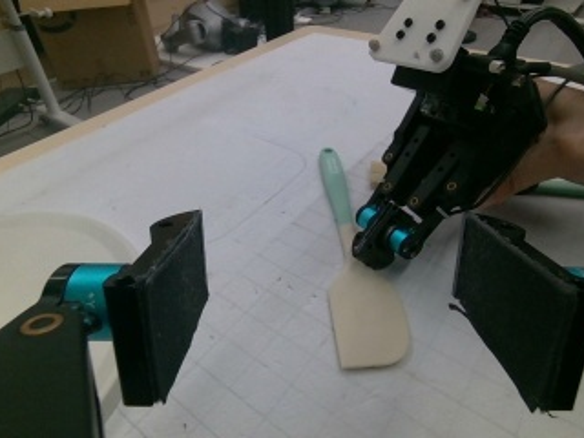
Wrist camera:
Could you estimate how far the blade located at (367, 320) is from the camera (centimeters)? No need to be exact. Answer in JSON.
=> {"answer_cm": 22}
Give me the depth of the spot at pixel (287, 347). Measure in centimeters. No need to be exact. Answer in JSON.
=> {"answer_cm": 21}
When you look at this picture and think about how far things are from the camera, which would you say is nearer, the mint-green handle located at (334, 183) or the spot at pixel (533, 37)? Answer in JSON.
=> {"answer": "mint-green handle located at (334, 183)"}
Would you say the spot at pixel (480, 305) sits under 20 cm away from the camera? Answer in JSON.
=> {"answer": true}
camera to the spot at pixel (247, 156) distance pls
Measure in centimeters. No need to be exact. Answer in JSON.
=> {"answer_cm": 36}
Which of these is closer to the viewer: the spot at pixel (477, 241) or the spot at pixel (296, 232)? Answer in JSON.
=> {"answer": "spot at pixel (477, 241)"}
